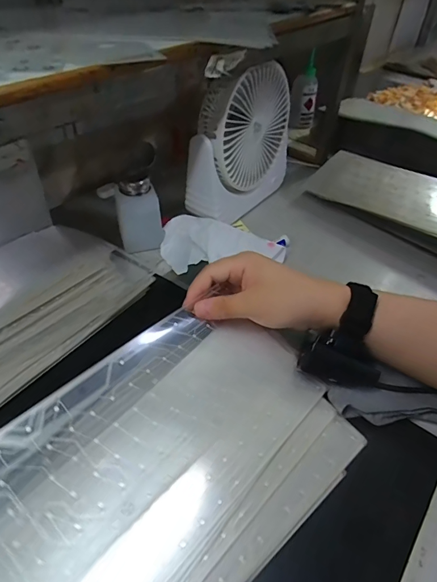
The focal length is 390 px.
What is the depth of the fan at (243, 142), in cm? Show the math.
Endpoints: (245, 70), (234, 221)
True size ≈ 21.6 cm
Size in pixels = sqrt((245 - 234)^2 + (221 - 70)^2) = 151 px
Depth = focal length * true size / size in pixels = 390 * 21.6 / 151 = 55.8 cm
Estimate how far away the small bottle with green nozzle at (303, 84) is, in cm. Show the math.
Endpoints: (314, 48), (303, 129)
True size ≈ 16.9 cm
Size in pixels = sqrt((314 - 303)^2 + (129 - 48)^2) = 82 px
Depth = focal length * true size / size in pixels = 390 * 16.9 / 82 = 80.4 cm
